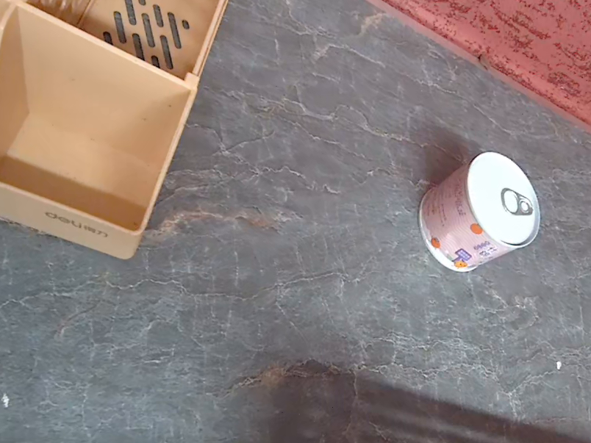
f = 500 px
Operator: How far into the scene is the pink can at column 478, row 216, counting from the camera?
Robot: About 0.370 meters from the camera.
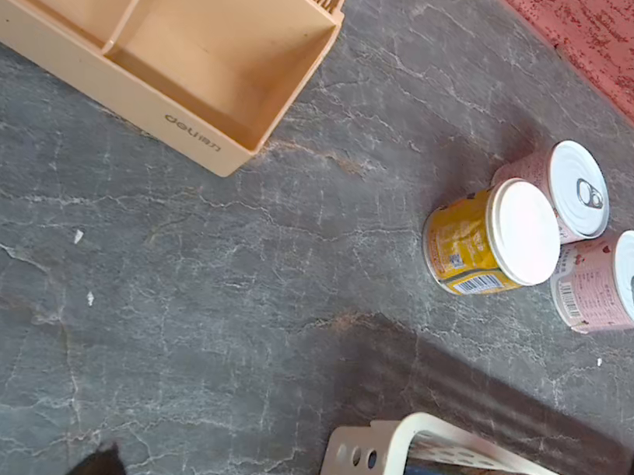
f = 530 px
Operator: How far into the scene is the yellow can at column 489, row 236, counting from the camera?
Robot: About 0.335 meters from the camera.
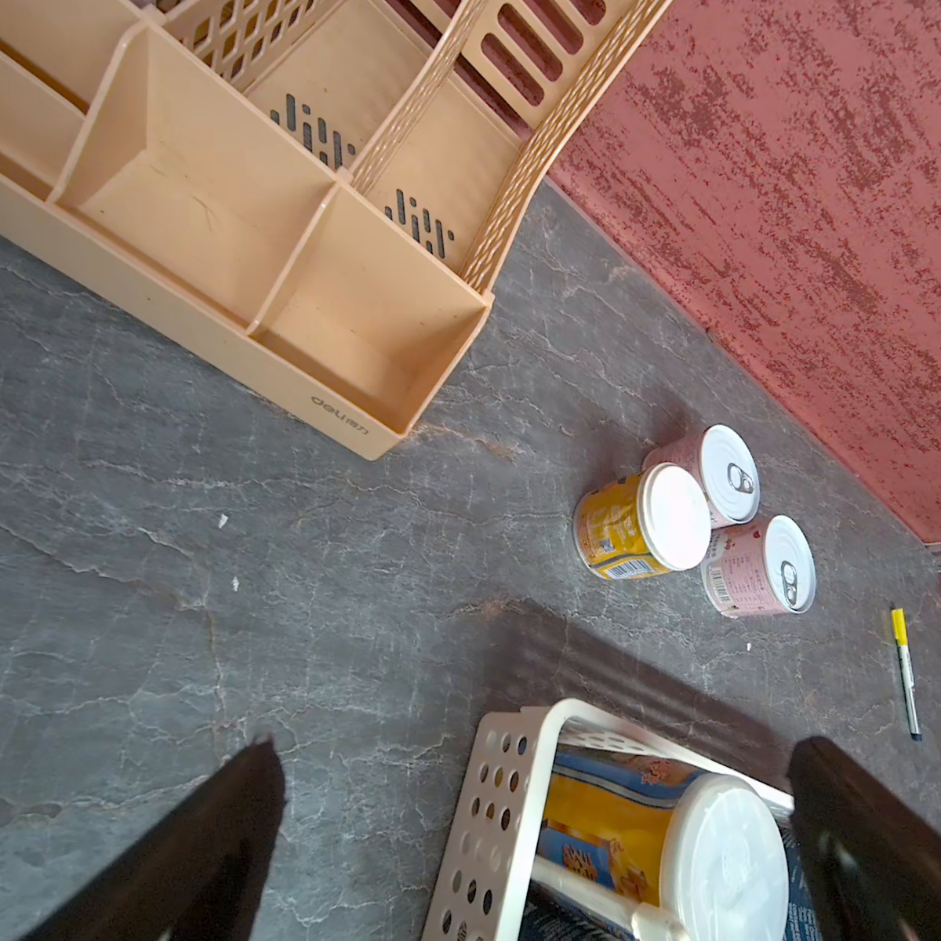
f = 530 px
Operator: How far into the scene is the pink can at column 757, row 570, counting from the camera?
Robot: About 0.423 meters from the camera.
